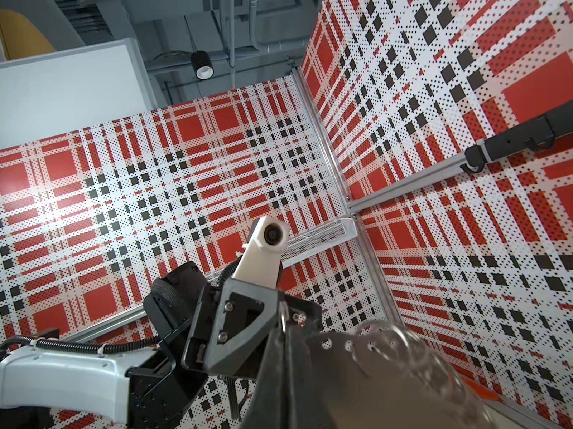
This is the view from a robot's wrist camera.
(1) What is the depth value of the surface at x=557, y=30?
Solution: 0.275 meters
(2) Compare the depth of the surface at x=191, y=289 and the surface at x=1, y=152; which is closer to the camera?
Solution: the surface at x=191, y=289
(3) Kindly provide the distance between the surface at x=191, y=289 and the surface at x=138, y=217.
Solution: 0.533 meters
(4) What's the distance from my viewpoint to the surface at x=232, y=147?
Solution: 0.781 meters
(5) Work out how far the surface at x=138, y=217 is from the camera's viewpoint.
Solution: 0.695 meters
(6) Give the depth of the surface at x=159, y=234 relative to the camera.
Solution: 0.700 meters
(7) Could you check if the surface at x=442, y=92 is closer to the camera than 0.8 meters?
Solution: yes
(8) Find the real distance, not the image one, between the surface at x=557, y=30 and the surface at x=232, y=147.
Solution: 0.703 meters
